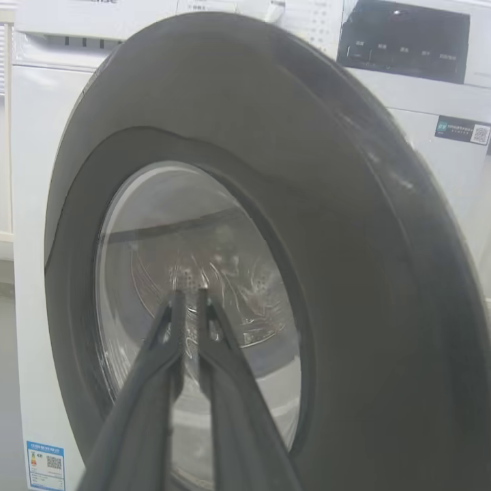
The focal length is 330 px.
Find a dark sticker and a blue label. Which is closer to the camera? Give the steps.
Dark sticker: pixel (462, 129), depth ≈ 38.4 cm
Blue label: pixel (44, 466), depth ≈ 57.2 cm
Comparison: 38.4 < 57.2
Closer to the camera: dark sticker
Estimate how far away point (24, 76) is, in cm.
41.1
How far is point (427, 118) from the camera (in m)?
0.384
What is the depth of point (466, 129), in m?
0.383
